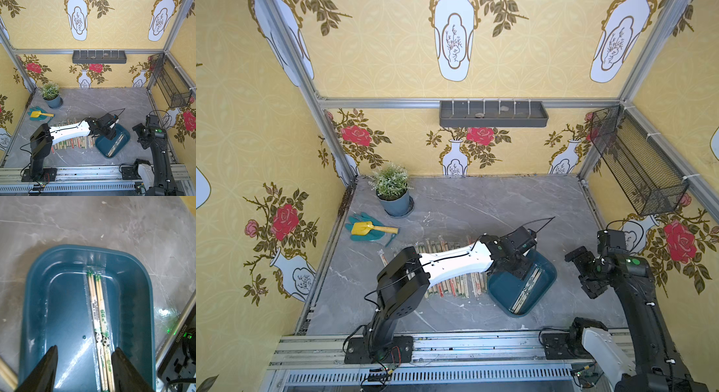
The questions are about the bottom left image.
- how far till the fingertips are even with the dark teal plastic tray located at <34, 305>
A) 9 in B) 20 in C) 2 in D) 5 in
- C
- Which way is the dark teal plastic tray located at <34, 305>, left or right of the gripper jaws?
A) left B) right
- A
